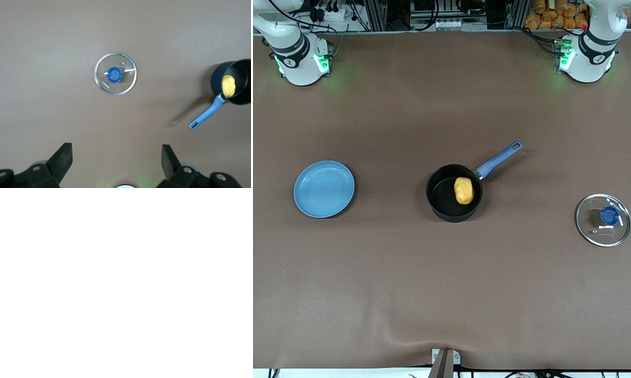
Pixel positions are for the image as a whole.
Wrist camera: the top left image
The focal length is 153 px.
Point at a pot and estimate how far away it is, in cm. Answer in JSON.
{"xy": [217, 80], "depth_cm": 57.3}
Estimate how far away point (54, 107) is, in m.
0.648
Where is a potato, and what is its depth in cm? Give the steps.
Pixel: (228, 85)
Edges: (228, 75), (228, 97)
Size in pixels = 97 - 75 = 22 px
Actual size: about 9.1 cm
Depth = focal length * actual size / size in pixels = 153 * 9.1 / 22 = 63.3 cm
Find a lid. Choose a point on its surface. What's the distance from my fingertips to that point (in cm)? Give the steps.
Where the fingertips would meet: at (117, 153), depth: about 16.4 cm
Lid: at (115, 74), depth: about 57.2 cm
Forward = object depth - fingertip depth = 57.2 - 16.4 = 40.8 cm
Right of the fingertips: about -3.0 cm
Down from the fingertips: about -14.3 cm
Total distance = sqrt(forward^2 + right^2 + down^2) = sqrt(40.8^2 + (-3.0)^2 + (-14.3)^2) = 43.3 cm
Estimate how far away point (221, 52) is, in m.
0.610
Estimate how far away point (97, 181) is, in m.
0.715
